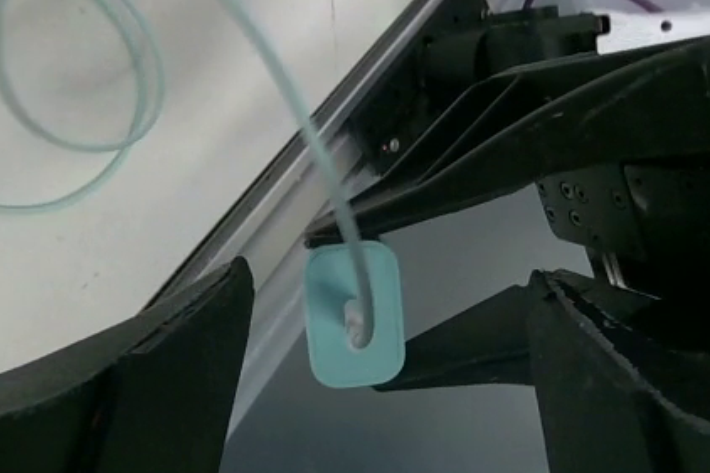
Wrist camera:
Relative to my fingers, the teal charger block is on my left.
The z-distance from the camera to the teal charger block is 18.9 cm.
